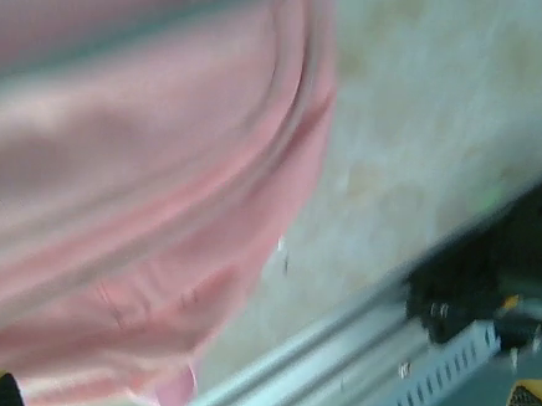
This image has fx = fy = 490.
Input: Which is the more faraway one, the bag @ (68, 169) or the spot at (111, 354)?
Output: spot at (111, 354)
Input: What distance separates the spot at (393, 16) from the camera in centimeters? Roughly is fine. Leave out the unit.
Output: 34
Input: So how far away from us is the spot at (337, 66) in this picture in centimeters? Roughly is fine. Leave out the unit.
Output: 33
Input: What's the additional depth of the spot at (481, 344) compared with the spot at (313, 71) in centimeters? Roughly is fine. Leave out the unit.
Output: 20
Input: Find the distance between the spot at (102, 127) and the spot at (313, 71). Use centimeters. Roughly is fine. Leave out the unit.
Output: 10
